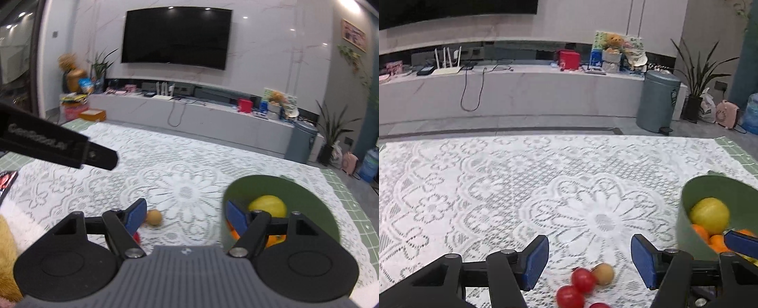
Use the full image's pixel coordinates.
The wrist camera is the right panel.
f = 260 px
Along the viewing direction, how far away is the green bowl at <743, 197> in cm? 34.7
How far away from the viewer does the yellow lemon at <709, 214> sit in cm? 31.8
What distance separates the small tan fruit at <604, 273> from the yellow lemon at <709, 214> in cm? 17.5
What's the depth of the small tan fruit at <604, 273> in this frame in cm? 26.8
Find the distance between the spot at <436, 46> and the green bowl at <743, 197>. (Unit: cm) 198.9
